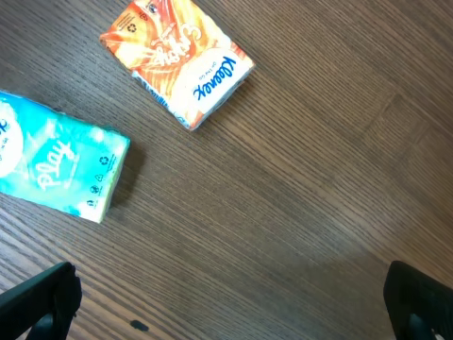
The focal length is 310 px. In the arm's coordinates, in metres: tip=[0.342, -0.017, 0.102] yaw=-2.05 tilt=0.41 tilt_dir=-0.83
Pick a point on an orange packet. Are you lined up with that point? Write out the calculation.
Orange packet: at (166, 41)
Spot straight below the gripper: (206, 207)
Error right in the image ≈ -0.024 m
Error up in the image ≈ 0.098 m
Image right, in the arm's axes = (cos(yaw), sin(yaw)) = (cos(-2.05), sin(-2.05)) = (-0.461, -0.887)
Image up, in the arm's axes = (-sin(yaw), cos(yaw)) = (0.887, -0.461)
Move = error right × image right + error up × image up = -0.024 × (-0.461, -0.887) + 0.098 × (0.887, -0.461) = (0.098, -0.024) m
Target = tip + move = (0.342, -0.017) + (0.098, -0.024) = (0.440, -0.041) m
Length of the move = √(0.098² + (-0.024)²) = 0.101 m
Lined up (within 0.02 m)? 0.101 ≥ 0.02, so no
